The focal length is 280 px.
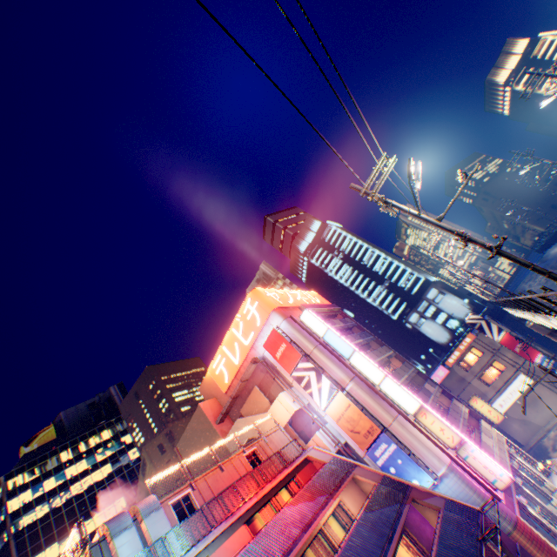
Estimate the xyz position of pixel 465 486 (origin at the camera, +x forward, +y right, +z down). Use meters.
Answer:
(20.06, 13.45, 15.02)

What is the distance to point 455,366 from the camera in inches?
1649

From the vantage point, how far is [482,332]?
40719 mm

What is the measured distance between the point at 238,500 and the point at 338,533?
254 inches

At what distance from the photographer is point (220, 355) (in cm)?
3503

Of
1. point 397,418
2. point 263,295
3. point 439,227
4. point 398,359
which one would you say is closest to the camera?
point 439,227

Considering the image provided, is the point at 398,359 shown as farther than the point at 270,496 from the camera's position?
Yes

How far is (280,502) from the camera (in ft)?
62.4

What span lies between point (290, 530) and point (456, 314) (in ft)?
216

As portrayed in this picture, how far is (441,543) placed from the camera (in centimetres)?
1420

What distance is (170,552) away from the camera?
12953 millimetres

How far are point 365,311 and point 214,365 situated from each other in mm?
53831

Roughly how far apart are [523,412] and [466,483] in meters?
8.89

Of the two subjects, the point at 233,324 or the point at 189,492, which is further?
the point at 233,324

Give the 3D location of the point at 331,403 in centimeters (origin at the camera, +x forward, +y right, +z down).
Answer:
(2536, 479, 1137)

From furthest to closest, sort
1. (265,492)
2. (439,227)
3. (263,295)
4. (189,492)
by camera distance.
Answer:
(263,295) > (265,492) > (189,492) > (439,227)

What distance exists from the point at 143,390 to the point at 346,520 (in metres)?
55.7

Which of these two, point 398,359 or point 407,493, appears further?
point 398,359

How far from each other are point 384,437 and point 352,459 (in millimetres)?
3230

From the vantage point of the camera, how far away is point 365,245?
7950 centimetres

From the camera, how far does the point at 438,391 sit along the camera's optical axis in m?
32.6

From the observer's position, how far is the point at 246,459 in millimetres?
20156

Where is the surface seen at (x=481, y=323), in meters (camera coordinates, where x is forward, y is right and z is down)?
(41.62, 30.37, 6.70)
